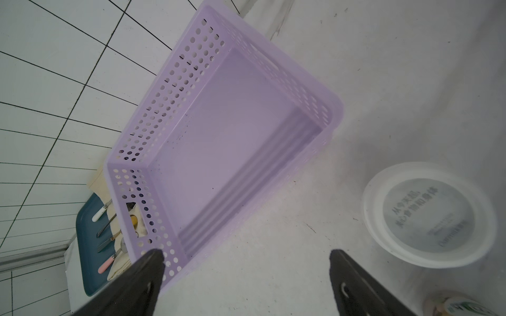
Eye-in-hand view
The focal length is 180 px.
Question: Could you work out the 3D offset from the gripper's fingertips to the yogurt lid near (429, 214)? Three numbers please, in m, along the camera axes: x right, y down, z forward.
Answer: (0.136, -0.011, 0.036)

